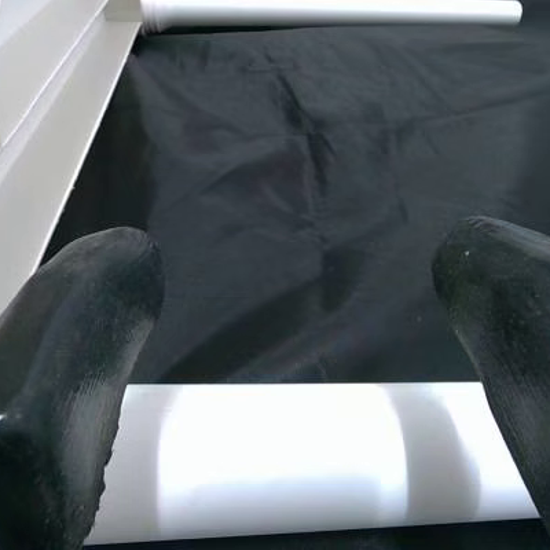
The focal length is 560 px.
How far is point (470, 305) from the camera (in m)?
0.089
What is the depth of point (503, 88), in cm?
40.5
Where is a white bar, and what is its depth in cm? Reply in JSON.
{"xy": [168, 6], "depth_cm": 50.0}
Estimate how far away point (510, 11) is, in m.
0.528
